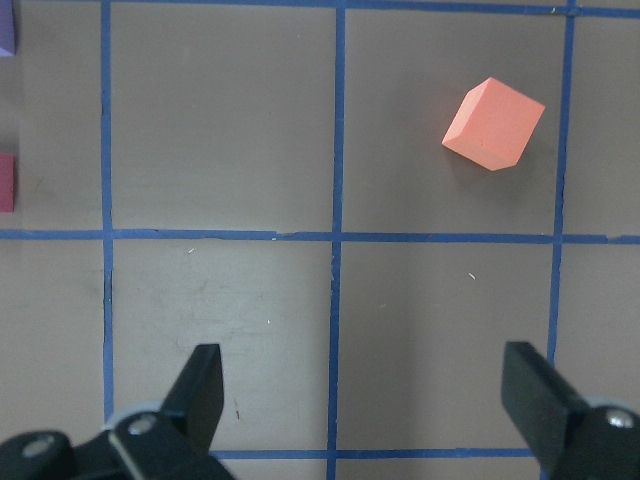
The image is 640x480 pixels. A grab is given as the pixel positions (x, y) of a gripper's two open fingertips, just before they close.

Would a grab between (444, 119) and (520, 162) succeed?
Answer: Yes

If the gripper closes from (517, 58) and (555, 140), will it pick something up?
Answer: No

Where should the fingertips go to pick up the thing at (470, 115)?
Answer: [[453, 102], [529, 143]]

